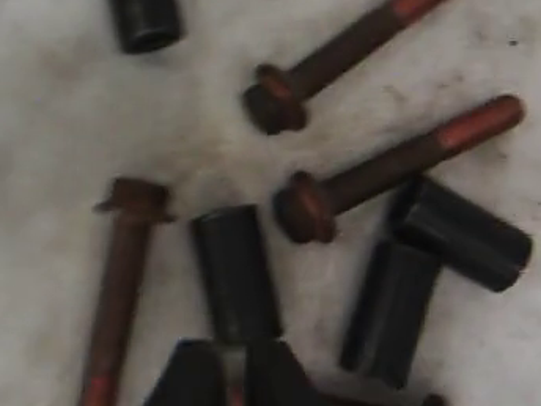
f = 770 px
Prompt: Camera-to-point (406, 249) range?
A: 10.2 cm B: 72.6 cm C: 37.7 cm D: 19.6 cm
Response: D

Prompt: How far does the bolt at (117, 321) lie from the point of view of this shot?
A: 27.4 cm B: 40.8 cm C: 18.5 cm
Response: C

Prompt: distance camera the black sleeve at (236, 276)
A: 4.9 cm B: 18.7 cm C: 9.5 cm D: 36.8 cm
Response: B

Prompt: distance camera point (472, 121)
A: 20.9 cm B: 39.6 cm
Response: A

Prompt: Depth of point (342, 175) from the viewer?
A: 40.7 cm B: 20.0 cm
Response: B

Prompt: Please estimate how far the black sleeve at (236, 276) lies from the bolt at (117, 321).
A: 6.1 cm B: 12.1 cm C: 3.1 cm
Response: C

